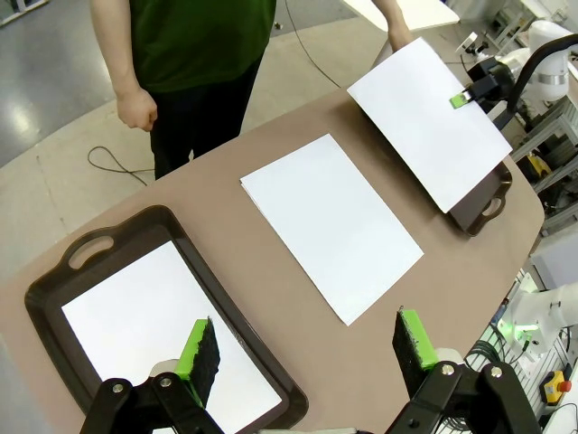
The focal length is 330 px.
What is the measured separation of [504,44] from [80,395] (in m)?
4.385

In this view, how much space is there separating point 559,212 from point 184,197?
248.8 cm

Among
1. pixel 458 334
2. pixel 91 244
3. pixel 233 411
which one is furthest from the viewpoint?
pixel 458 334

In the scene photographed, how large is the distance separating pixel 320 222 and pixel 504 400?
0.487 metres

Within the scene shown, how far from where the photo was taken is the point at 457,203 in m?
0.641

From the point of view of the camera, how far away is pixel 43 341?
1.189ft

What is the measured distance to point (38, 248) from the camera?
1.210 metres

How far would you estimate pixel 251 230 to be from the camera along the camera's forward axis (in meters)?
0.527

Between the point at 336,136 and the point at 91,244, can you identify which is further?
the point at 336,136

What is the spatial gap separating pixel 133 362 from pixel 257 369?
0.185 metres

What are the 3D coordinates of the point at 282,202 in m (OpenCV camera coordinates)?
(-0.009, -0.031, 0.557)

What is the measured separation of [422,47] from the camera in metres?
0.551

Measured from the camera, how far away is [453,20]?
104.6 cm

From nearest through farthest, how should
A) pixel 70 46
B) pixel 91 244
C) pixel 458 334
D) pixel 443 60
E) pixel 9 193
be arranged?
pixel 91 244 < pixel 458 334 < pixel 9 193 < pixel 70 46 < pixel 443 60

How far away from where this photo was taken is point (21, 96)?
4.706 feet

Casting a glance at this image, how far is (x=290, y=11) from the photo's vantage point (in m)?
2.116

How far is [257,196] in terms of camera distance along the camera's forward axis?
55.0 cm

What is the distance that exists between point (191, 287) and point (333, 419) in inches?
11.93

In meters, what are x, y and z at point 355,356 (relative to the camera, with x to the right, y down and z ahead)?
(0.109, 0.221, 0.489)

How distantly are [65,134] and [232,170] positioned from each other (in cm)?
144.6

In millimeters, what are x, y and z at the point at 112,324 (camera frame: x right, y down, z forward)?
(-260, 154, 419)

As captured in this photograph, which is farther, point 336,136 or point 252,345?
point 336,136

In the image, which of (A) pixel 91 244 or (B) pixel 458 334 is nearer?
(A) pixel 91 244
